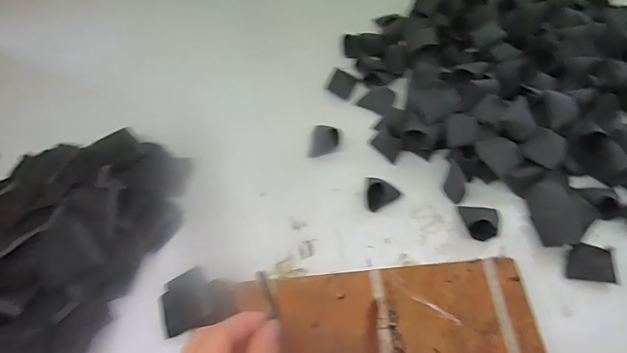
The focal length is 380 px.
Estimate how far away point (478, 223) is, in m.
0.378
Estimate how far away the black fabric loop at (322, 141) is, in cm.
45.9
